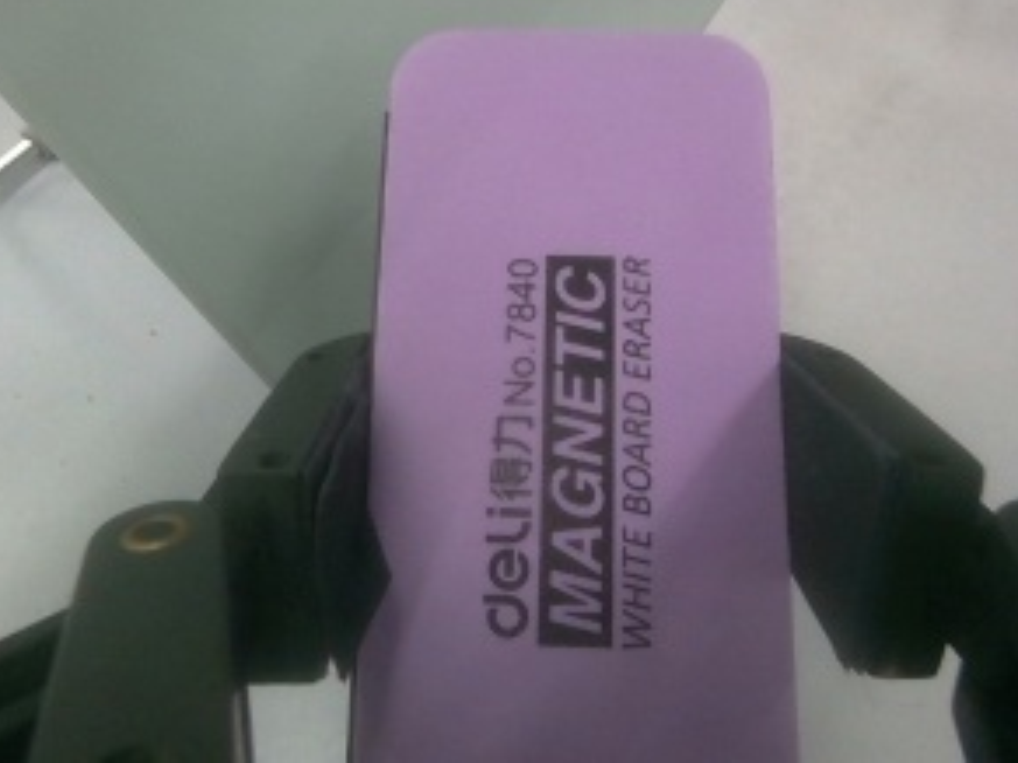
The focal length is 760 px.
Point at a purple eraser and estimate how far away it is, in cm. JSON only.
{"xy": [578, 642], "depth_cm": 7.7}
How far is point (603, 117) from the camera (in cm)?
8.7
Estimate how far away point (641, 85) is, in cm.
8.7
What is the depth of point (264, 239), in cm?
12.6
